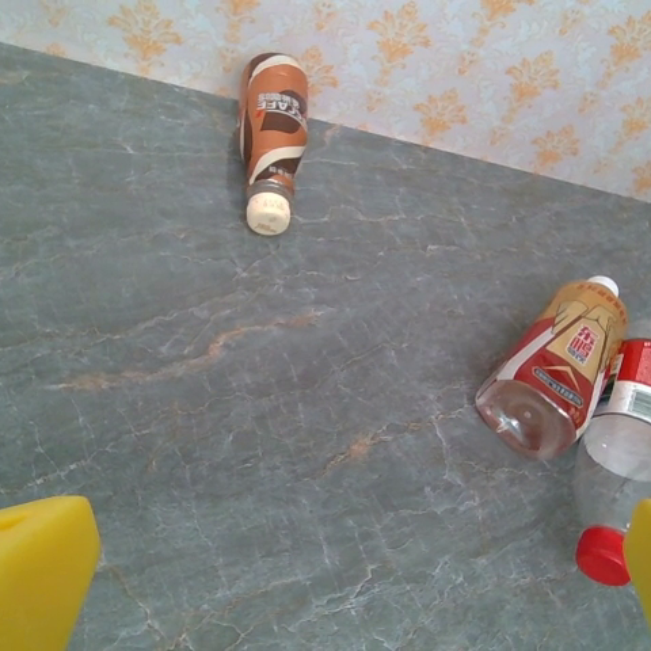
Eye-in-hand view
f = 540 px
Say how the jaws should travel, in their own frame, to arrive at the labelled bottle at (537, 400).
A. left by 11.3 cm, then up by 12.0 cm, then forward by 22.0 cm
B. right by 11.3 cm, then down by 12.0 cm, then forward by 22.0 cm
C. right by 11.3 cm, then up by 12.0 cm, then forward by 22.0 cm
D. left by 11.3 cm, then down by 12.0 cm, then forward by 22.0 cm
B. right by 11.3 cm, then down by 12.0 cm, then forward by 22.0 cm
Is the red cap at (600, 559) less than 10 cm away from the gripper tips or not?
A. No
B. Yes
A. No
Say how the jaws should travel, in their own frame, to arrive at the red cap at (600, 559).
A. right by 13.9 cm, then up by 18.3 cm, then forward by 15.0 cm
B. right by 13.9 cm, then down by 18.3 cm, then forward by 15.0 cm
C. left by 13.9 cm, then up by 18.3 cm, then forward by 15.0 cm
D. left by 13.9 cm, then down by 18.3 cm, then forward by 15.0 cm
B. right by 13.9 cm, then down by 18.3 cm, then forward by 15.0 cm
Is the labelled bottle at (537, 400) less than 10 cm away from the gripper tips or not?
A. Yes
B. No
B. No
